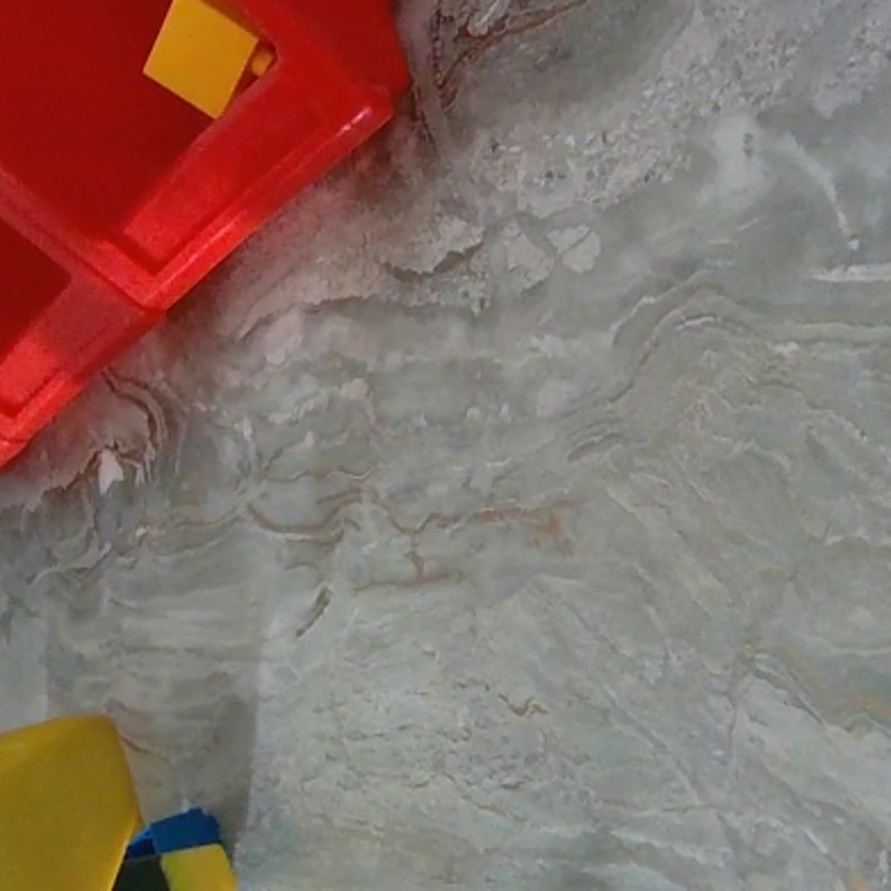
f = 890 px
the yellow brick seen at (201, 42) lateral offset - 11.6cm to the left
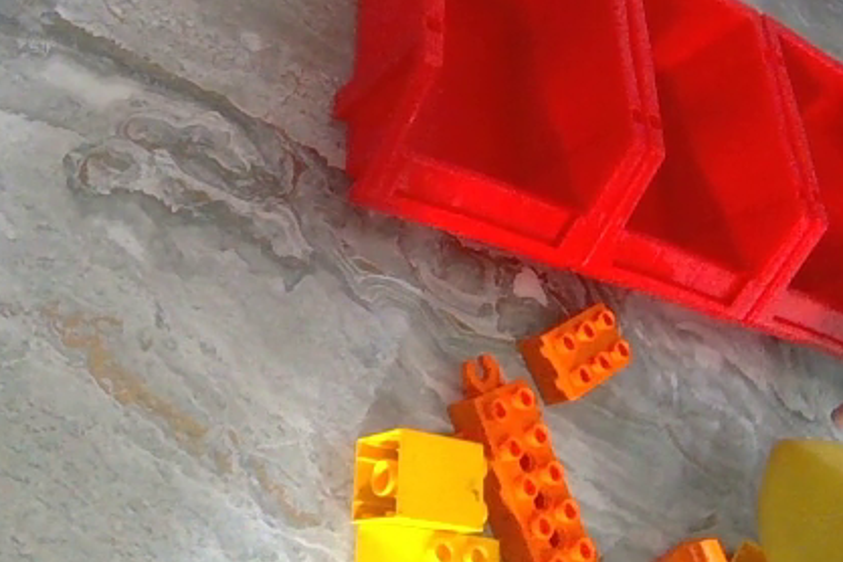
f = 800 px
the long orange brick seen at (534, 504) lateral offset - 7.4cm to the right
